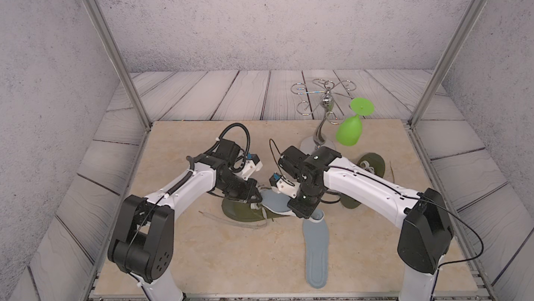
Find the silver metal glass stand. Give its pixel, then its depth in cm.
(329, 91), 90.1 cm
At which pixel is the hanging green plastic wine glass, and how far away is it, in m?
(348, 131), 0.968 m
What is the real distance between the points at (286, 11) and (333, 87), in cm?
29.2
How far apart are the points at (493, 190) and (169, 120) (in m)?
1.217
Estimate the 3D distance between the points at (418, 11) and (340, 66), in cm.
29.8
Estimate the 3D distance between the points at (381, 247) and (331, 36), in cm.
71.8
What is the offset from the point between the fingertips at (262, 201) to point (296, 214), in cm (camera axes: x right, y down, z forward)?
10.1, 2.8, -5.4
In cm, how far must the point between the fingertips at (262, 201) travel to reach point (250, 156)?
14.4
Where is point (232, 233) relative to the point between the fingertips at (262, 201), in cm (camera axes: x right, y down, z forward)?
-9.6, 11.4, 4.2
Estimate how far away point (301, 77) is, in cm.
110.7
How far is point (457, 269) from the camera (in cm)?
83.9
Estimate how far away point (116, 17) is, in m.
0.922
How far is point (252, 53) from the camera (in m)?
1.030
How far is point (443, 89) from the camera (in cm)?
107.2
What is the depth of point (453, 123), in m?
1.020
